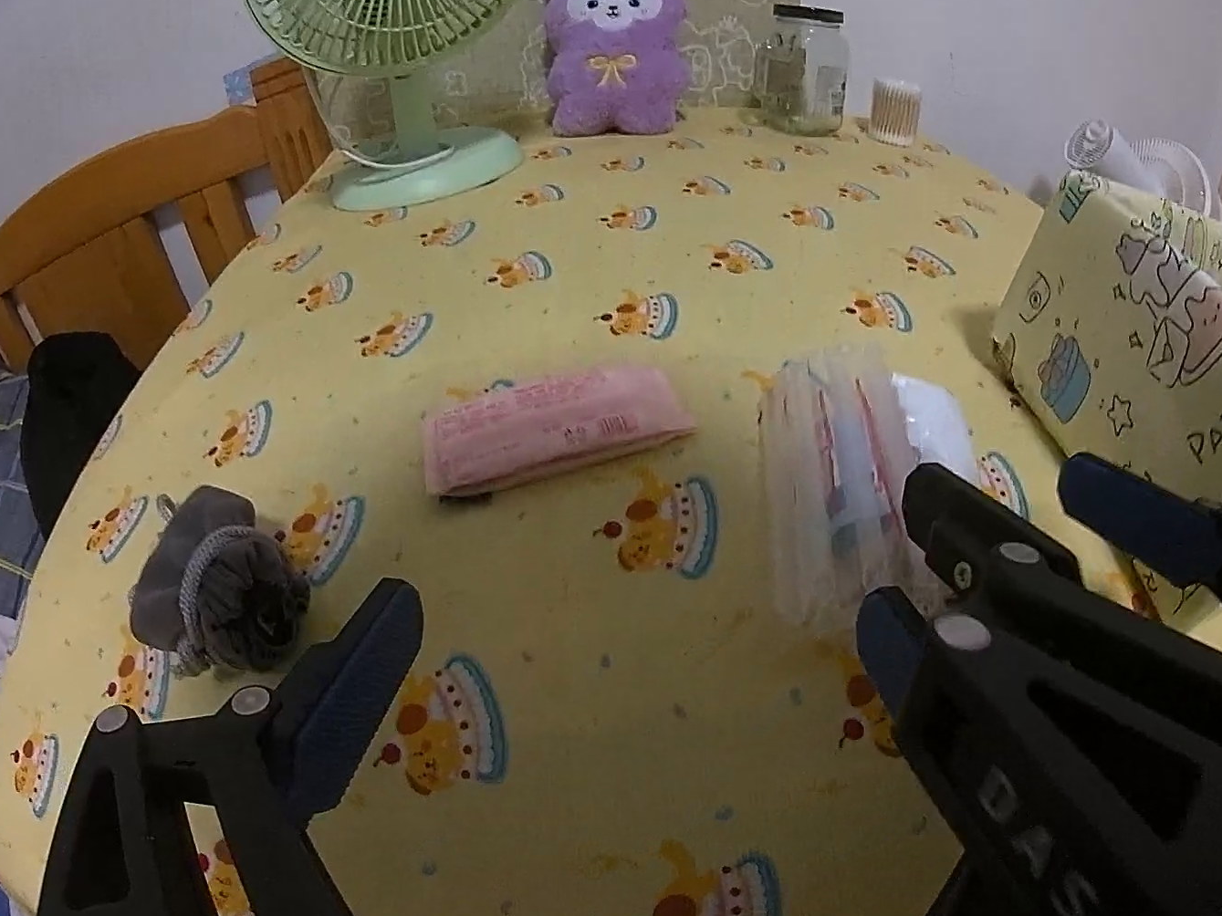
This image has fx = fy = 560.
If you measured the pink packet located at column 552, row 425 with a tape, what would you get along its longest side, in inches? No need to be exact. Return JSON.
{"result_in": 4}
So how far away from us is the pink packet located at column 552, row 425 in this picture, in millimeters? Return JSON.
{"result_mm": 186}
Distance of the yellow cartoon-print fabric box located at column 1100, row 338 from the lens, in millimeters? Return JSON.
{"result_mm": 149}
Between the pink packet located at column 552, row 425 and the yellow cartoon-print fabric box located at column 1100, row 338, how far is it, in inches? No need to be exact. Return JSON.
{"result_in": 8}
